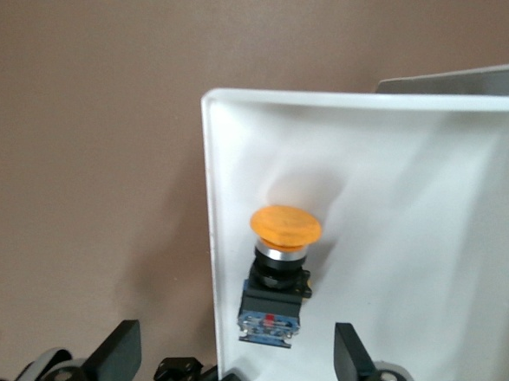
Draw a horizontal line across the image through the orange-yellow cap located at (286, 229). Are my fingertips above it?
no
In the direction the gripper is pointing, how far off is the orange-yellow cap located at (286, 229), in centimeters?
0.8
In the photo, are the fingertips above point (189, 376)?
yes
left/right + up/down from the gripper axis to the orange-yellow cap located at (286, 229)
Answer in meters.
right by 0.023 / up by 0.049
